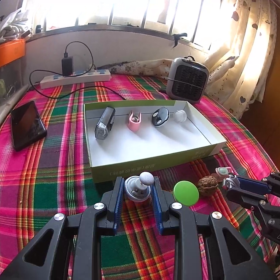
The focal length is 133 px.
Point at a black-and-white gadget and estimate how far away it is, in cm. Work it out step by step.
Pixel: (159, 117)
Endpoints: (151, 122), (168, 110)
Span in the image = √((168 - 151)² + (122 - 110)²) = 21 px
Real span ≈ 4.2 cm
Depth = focal length × real span / span in the image = 133 × 4.2 / 21 = 26.6 cm
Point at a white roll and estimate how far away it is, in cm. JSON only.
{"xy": [180, 116], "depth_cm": 27.2}
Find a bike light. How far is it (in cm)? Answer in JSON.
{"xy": [104, 123], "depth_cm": 20.4}
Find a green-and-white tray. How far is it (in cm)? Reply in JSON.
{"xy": [147, 167], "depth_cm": 17.1}
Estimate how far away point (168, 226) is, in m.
0.067
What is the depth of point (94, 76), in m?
0.387
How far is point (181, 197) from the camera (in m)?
0.134
